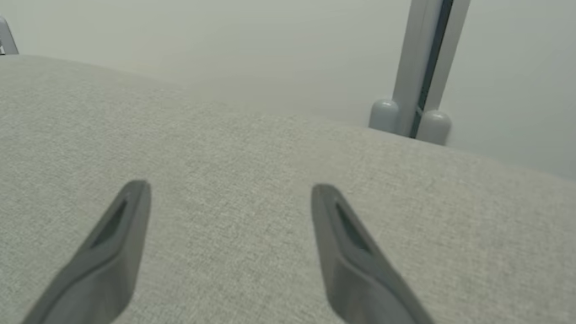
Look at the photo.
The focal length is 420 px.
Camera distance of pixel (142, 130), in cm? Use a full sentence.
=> From the viewpoint of this photo, pixel (142, 130) is 31.8 cm away.
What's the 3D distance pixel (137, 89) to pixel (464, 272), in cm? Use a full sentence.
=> Between pixel (137, 89) and pixel (464, 272), the distance is 33.0 cm.
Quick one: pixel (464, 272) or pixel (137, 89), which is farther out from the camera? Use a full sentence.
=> Seen from the camera, of pixel (137, 89) and pixel (464, 272) the further one is pixel (137, 89).
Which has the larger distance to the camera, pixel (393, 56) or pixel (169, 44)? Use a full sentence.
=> Between pixel (393, 56) and pixel (169, 44), the one lying at greater depth is pixel (169, 44).
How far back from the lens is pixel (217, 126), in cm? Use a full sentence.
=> The z-distance from the camera to pixel (217, 126) is 33.1 cm.
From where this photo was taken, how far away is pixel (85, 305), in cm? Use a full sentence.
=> In this image, the depth of pixel (85, 305) is roughly 6.6 cm.
